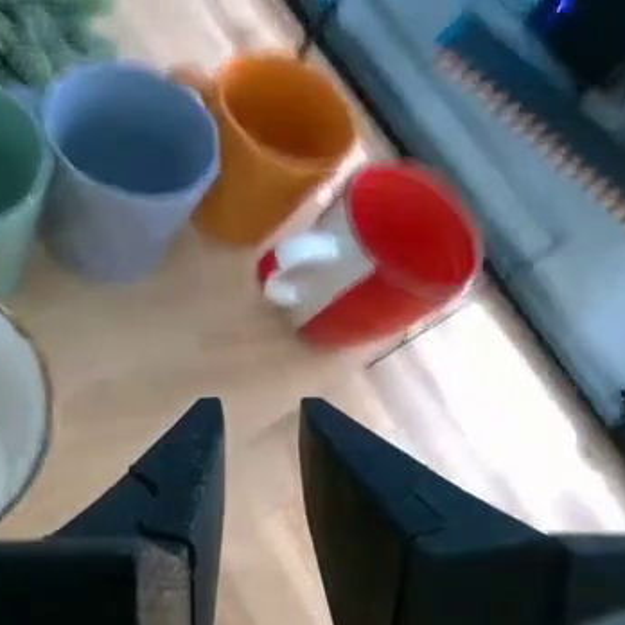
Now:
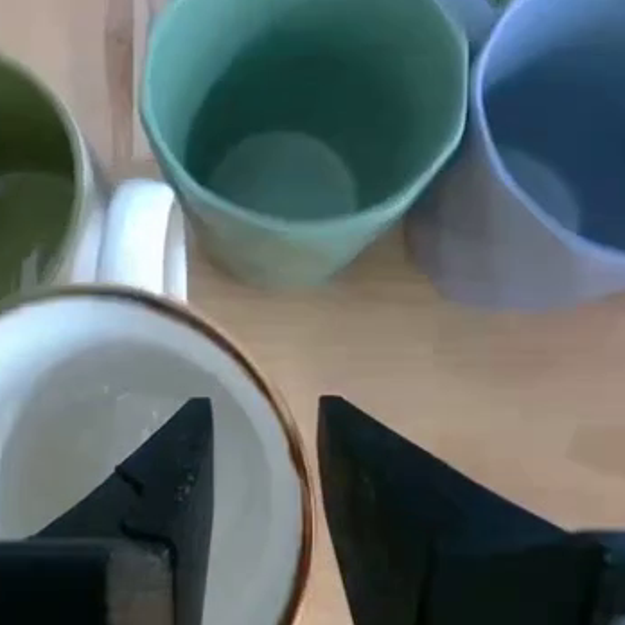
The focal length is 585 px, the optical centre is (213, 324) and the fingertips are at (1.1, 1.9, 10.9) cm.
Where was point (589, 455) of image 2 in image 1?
[209, 342]
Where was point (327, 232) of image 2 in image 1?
out of view
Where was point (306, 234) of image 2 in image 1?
out of view
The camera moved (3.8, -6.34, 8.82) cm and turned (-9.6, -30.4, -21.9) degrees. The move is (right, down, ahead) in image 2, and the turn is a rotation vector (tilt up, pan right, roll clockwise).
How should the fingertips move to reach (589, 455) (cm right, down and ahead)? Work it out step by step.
Match in image 1: (209, 342)
Lens distortion: small
Without the rotation = (209, 342) rotated by (9.6, 30.4, 21.9) degrees = (557, 302)
Disparity in y = 302 − 455 = -153 px
Pixels from centre = 302 − 324 = -22 px
Depth = (focal length × move down − pixels from centre × move ahead) ÷ disparity = (585 × (-6.34) − (-22) × 8.82) ÷ (-153) = (-3708.9 − (-194.04)) ÷ (-153) = -3514.86 ÷ (-153) = 23.0 cm
Right of the camera ≈ 15.0 cm
Down from the camera ≈ 5.2 cm
From the fingertips = (right, down, depth) − fingertips = (15.0, 5.2, 23.0) − (1.1, 1.9, 10.9) = (13.9, 3.3, 12.1) cm
Would closing now pinch that exact spot? no
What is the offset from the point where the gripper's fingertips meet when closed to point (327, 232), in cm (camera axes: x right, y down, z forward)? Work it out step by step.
Match in image 1: out of view, so can't triangulate
Estimated depth ≈ 14.7 cm
Right of the camera = (x − centre x) × depth ÷ focal length = (327 − 213) × 14.7 ÷ 585 = 2.9 cm
Down from the camera = (y − centre y) × depth ÷ focal length = (232 − 324) × 14.7 ÷ 585 = -2.3 cm
From the fingertips = (right, down, depth) − fingertips = (2.9, -2.3, 14.7) − (1.1, 1.9, 10.9) = (1.8, -4.2, 3.8) cm
Would closing now pinch that exact spot? no
